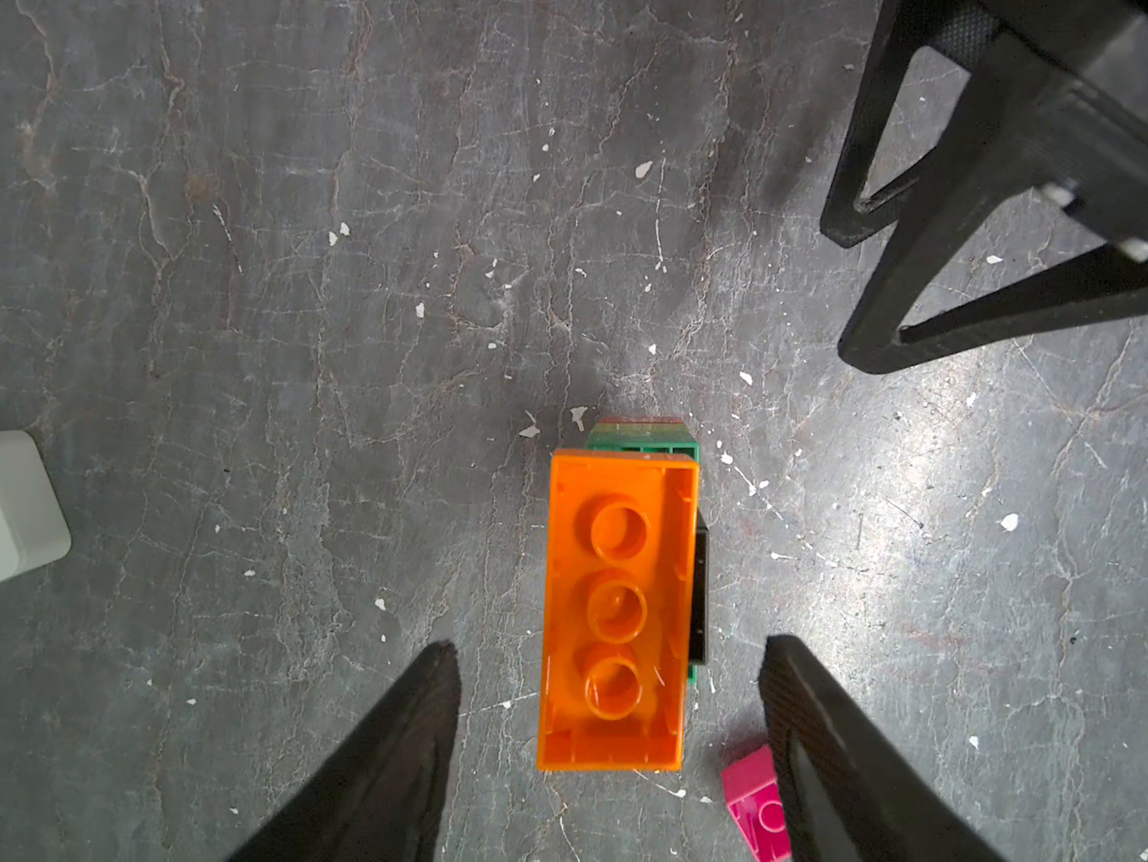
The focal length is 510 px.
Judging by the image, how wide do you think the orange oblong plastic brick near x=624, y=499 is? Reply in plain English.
Maybe 1.2 inches.

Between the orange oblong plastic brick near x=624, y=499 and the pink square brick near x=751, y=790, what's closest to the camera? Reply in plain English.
The orange oblong plastic brick is in front.

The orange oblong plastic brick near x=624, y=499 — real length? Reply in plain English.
Estimated 2.5 inches.

